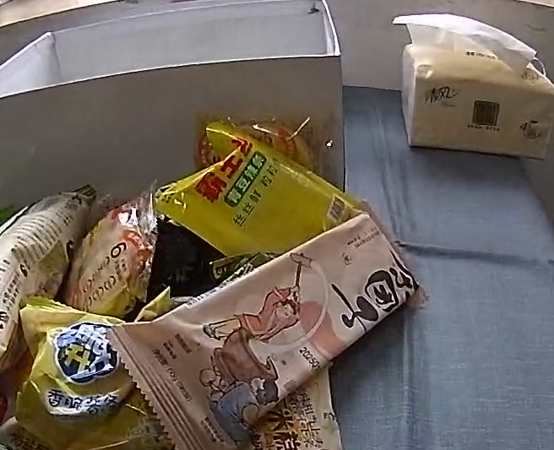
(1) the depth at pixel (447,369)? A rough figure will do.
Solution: 26 cm.
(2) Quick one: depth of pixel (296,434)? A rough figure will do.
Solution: 22 cm.
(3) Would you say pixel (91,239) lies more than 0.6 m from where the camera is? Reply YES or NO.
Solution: NO.
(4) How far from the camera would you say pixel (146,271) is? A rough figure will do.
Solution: 27 cm.
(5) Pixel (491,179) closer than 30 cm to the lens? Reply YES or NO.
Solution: NO.
